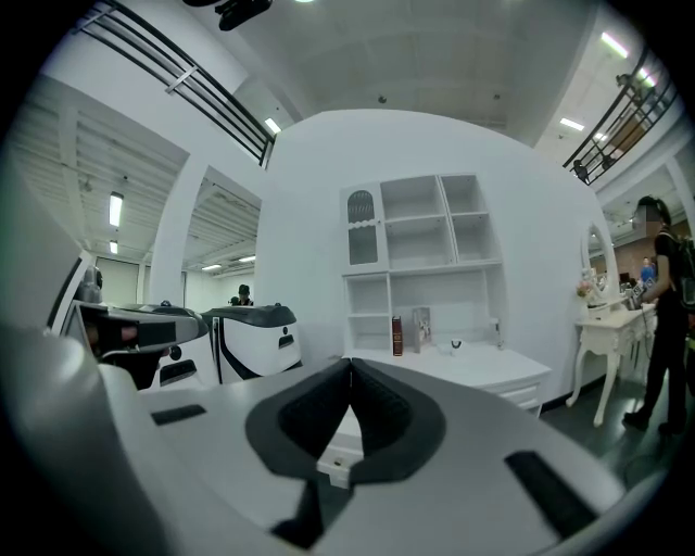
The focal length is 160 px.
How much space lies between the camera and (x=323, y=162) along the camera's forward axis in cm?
158.5

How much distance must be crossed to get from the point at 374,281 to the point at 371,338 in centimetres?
42.2

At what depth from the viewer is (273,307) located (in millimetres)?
996

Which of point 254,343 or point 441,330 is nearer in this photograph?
point 254,343

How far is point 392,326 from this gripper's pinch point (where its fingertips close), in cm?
88.7

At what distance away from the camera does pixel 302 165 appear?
1686 mm

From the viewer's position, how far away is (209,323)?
0.846 meters

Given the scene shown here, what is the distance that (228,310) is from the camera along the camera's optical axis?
895mm

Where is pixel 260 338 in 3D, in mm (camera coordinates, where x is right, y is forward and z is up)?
(-518, 837, -352)

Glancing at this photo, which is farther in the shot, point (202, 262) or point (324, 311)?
point (202, 262)

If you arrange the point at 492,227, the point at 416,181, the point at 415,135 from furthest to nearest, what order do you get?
the point at 415,135 > the point at 416,181 > the point at 492,227

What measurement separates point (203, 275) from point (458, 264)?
7329mm

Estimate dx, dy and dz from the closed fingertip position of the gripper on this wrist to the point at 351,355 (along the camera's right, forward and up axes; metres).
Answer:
(0.011, 0.842, -0.432)

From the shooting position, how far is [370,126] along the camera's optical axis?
1.455 meters

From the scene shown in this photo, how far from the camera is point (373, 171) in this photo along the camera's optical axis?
136.4 centimetres

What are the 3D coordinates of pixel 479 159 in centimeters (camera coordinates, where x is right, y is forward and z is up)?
(114.8, 104.6, 105.0)

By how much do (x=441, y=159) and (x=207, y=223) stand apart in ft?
12.445

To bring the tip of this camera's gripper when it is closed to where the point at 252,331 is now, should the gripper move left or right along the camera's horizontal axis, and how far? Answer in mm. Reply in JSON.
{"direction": "left", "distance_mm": 549}

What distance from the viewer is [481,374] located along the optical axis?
547 millimetres

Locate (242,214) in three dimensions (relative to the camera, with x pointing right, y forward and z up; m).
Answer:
(-1.885, 2.463, 1.088)

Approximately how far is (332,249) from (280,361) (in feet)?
3.107

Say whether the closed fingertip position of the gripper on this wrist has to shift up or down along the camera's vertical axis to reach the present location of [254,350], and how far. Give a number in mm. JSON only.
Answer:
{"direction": "down", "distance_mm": 363}

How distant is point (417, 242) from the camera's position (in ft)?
3.791

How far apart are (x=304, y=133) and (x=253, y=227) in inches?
79.32

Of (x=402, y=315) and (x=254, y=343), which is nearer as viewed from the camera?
(x=254, y=343)

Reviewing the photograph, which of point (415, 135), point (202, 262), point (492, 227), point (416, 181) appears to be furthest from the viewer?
point (202, 262)

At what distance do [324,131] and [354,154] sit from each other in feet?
2.420
